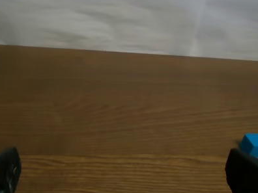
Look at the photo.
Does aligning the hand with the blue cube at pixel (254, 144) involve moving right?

yes

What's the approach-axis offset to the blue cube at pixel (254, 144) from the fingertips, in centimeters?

Approximately 18.7 centimeters.

